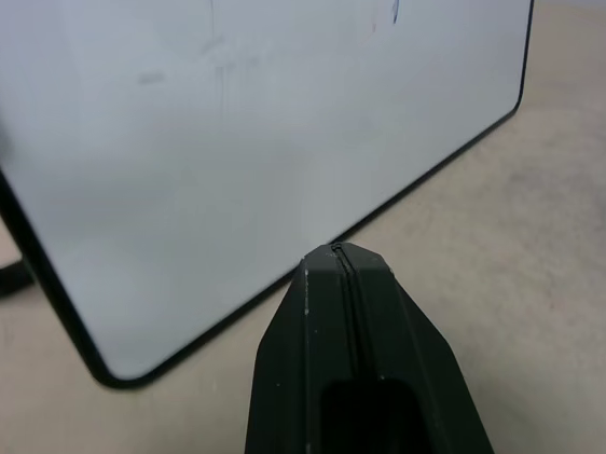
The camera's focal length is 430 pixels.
### Which one is less deep in the scene, the surface at <346, 153> or the surface at <162, 151>?
a) the surface at <346, 153>
b) the surface at <162, 151>
b) the surface at <162, 151>

### closest to cam between the surface at <278, 102> and the surface at <438, 43>?
a) the surface at <438, 43>
b) the surface at <278, 102>
b) the surface at <278, 102>

### At what distance from the camera does the surface at <533, 201> appear?
a) 3.8 in
b) 8.0 in
c) 1.9 in
b) 8.0 in

### The surface at <410, 308> is it farther from camera than the surface at <325, 135>?
a) Yes
b) No
b) No

